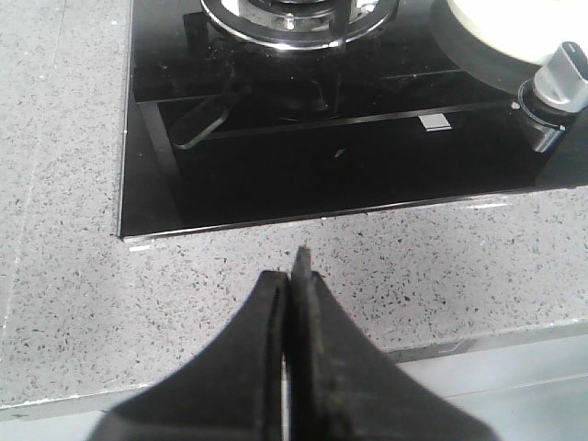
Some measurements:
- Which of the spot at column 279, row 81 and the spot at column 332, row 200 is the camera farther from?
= spot at column 279, row 81
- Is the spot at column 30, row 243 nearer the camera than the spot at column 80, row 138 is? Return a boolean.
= True
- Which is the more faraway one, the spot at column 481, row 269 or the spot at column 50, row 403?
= spot at column 481, row 269
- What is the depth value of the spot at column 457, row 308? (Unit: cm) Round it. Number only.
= 26
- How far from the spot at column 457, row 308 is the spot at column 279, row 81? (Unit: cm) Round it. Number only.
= 21
